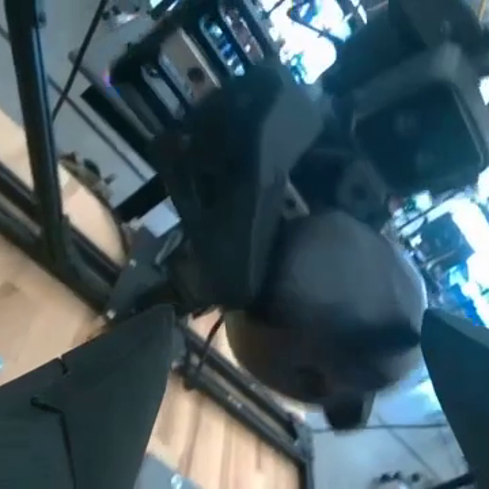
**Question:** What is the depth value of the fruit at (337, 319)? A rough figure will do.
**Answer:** 12 cm

